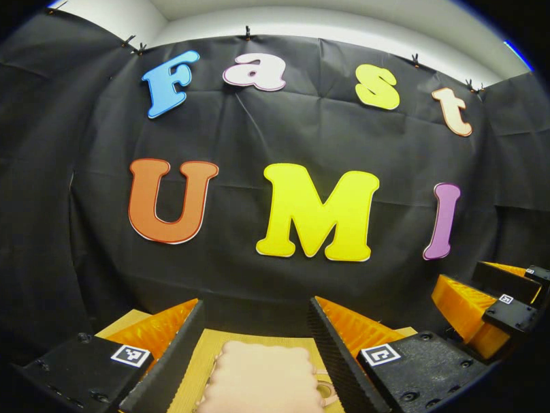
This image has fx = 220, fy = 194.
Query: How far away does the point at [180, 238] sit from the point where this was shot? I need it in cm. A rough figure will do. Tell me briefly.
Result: Approximately 57 cm.
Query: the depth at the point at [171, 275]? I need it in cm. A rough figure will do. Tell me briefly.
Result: It's about 57 cm away.
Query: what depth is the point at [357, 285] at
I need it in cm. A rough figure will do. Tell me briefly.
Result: It's roughly 59 cm from the lens.
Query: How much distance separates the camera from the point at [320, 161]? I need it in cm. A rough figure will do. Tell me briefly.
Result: The camera is 60 cm from the point at [320, 161].
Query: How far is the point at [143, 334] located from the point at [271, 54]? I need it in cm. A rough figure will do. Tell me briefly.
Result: ~89 cm
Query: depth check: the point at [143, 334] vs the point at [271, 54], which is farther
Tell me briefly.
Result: The point at [271, 54] is more distant.
